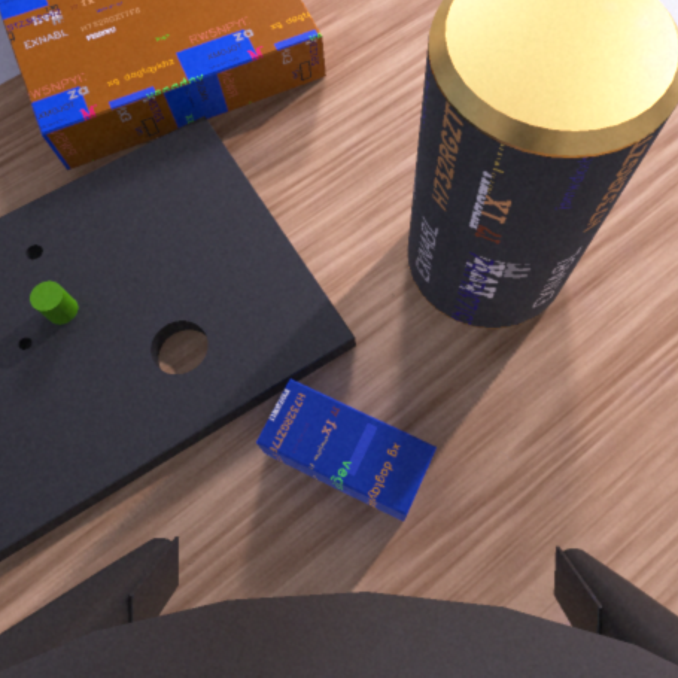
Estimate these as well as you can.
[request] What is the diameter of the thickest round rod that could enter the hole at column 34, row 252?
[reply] 0.7 centimeters
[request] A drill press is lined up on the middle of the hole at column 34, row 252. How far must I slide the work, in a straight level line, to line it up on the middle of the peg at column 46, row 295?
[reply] 3.0 centimeters
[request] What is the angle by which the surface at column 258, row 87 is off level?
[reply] 90 degrees
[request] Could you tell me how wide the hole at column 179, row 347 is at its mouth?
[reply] 2.2 centimeters
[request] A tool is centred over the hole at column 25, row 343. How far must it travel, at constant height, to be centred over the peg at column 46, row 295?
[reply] 1.8 centimeters
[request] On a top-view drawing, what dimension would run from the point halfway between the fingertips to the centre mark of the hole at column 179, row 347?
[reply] 10.9 centimeters
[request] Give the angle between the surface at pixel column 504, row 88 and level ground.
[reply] 0 degrees
